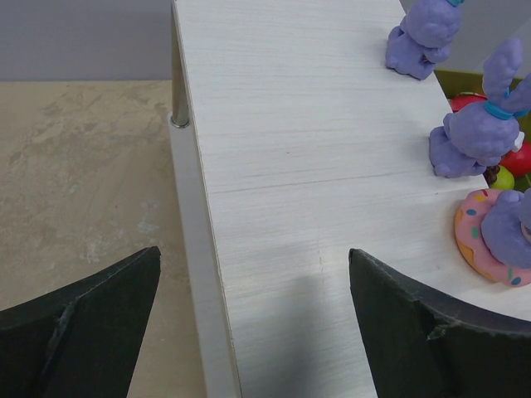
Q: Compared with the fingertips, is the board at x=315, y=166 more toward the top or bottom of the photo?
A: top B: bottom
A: A
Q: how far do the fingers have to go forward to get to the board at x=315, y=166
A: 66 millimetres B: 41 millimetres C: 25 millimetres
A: A
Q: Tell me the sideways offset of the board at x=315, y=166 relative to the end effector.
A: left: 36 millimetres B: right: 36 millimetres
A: B
